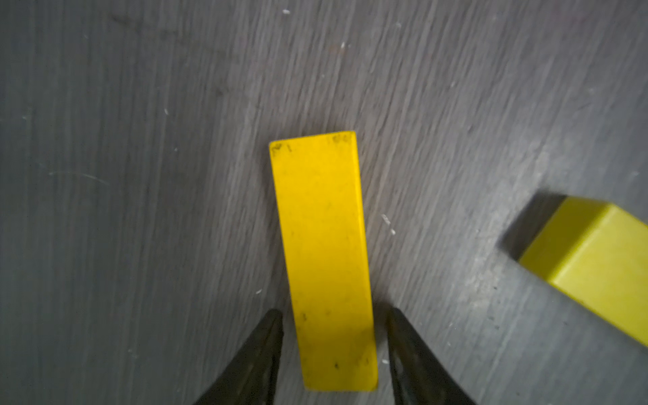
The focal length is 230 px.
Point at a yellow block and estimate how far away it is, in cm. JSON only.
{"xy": [316, 169], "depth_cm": 7.4}
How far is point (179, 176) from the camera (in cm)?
9.2
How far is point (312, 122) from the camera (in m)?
0.084
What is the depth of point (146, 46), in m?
0.087
